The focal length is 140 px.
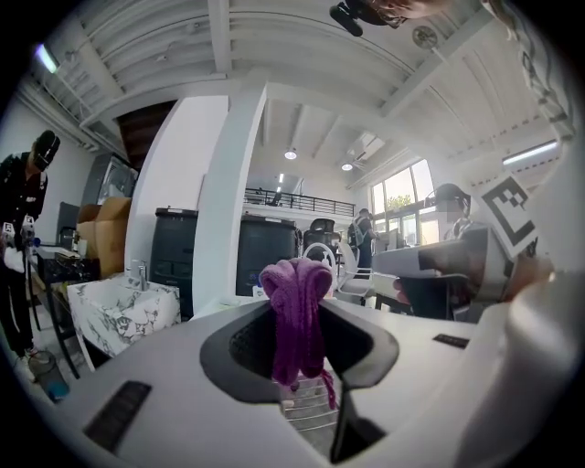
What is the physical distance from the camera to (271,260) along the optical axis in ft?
3.58

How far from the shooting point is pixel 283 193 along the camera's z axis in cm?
614.9

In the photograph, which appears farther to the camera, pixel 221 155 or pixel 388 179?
pixel 388 179

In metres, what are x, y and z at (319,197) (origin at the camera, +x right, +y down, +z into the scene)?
(1.187, -1.645, 6.493)

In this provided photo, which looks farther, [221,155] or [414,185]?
[414,185]

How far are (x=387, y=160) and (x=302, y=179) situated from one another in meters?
3.76

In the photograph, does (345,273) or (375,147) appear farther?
(375,147)

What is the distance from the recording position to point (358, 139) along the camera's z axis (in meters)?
4.45

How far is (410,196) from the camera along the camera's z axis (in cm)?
417.0

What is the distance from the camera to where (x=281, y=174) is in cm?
612.9

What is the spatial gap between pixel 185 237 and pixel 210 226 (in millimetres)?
472

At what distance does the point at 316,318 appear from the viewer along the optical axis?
87mm

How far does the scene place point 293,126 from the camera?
468.7 cm

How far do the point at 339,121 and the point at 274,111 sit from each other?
7.762ft

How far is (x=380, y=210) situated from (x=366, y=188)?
4.432 feet

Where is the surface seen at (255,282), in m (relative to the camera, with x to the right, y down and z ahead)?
(-0.306, 0.398, 1.018)

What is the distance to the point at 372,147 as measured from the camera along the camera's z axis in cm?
464.9
